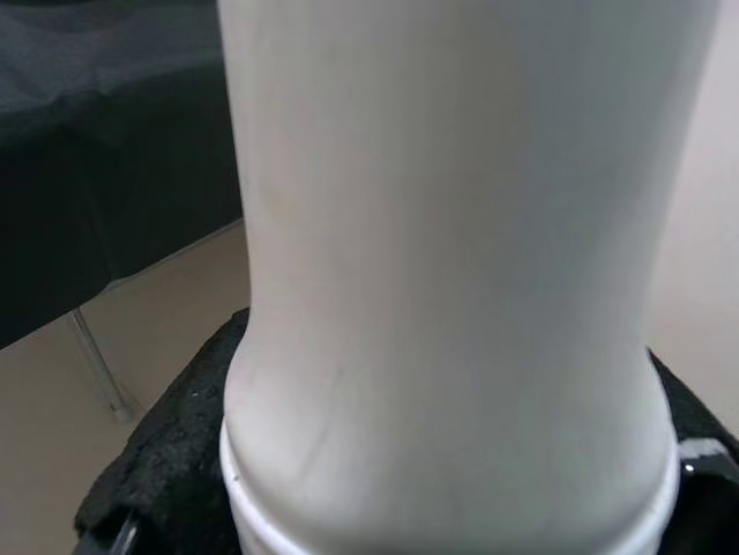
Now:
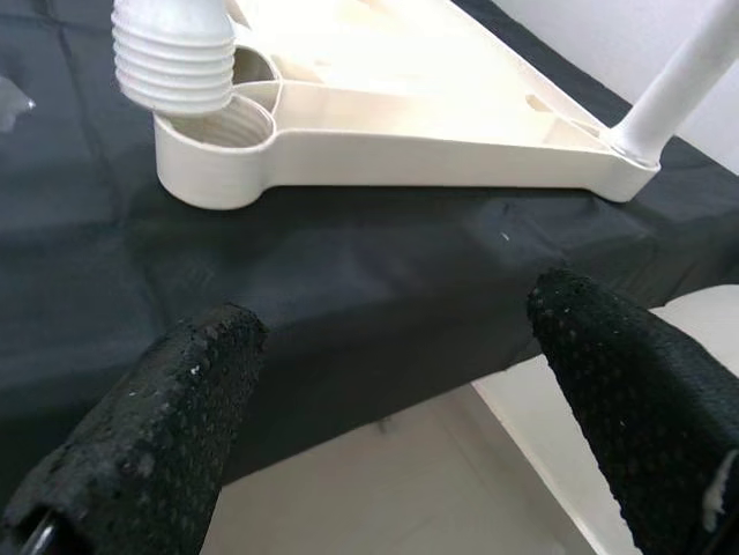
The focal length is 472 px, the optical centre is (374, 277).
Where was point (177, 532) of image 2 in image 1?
on the gripper
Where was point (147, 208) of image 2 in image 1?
out of view
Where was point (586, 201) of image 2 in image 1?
out of view
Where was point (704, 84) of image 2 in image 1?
out of view
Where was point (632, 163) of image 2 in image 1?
out of view
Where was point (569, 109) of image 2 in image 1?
out of view
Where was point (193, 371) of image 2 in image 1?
on the gripper
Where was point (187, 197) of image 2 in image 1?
out of view
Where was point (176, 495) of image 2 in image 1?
on the gripper
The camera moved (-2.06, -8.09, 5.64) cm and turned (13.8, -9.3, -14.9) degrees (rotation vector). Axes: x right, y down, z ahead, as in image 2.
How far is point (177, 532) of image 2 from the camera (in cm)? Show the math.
In image 1: it moves with the camera, so can't triangulate
Depth ≈ 6.4 cm
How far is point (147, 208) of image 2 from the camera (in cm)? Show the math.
In image 1: out of view, so can't triangulate
Depth ≈ 22.3 cm
